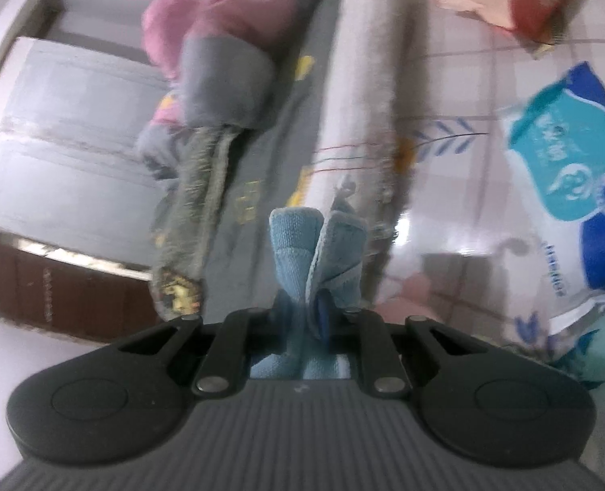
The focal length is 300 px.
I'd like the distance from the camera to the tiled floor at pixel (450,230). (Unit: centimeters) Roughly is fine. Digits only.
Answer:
21
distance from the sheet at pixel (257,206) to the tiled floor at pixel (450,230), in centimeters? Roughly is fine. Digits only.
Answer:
27
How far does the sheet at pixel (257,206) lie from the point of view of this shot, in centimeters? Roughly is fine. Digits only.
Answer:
41
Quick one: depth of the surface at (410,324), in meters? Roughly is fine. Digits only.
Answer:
0.08
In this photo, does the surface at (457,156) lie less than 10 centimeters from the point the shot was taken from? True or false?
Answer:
false
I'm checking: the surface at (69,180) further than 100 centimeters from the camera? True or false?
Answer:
true
